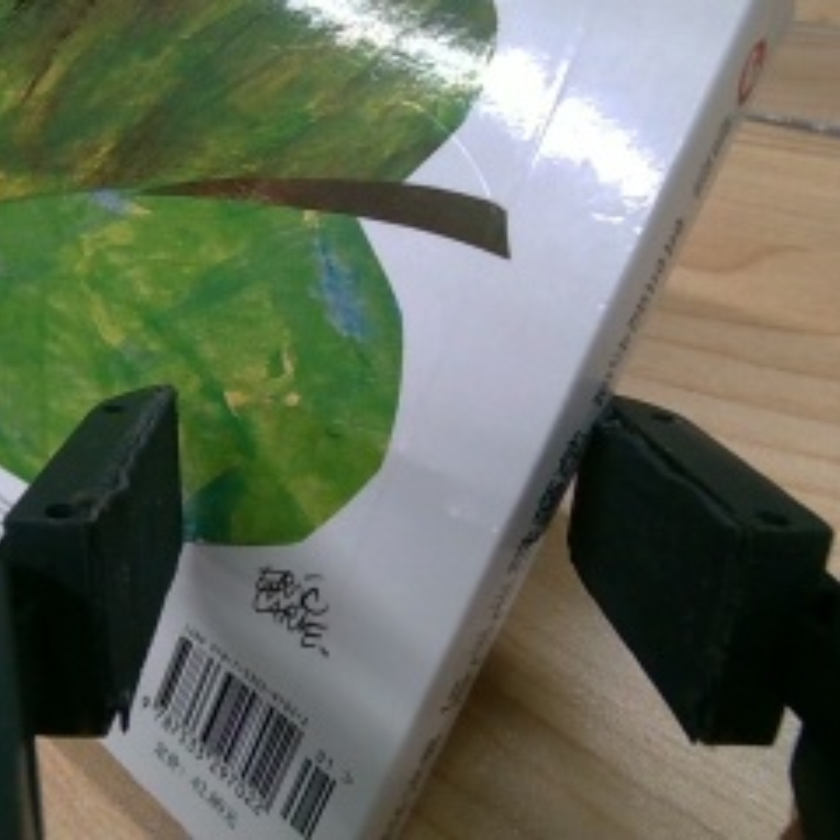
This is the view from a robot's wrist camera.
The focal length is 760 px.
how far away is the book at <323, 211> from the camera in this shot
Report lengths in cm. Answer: The book at <323, 211> sits about 8.8 centimeters away.
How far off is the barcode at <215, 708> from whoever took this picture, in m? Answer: I'd estimate 0.094 meters.
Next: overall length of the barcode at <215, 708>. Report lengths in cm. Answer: I make the barcode at <215, 708> about 2.0 centimeters.
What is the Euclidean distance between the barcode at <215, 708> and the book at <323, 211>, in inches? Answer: 2.4 inches
